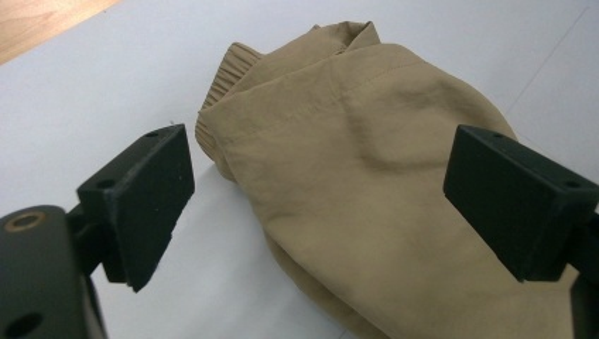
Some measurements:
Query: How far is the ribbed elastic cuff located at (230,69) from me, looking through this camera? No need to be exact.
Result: ~16 centimetres
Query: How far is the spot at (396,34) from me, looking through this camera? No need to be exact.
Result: ~26 centimetres
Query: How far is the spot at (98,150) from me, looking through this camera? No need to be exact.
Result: ~20 centimetres
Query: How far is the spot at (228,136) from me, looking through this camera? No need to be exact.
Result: ~14 centimetres
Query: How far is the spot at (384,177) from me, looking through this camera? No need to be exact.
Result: ~15 centimetres
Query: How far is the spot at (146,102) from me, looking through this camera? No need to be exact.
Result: ~22 centimetres
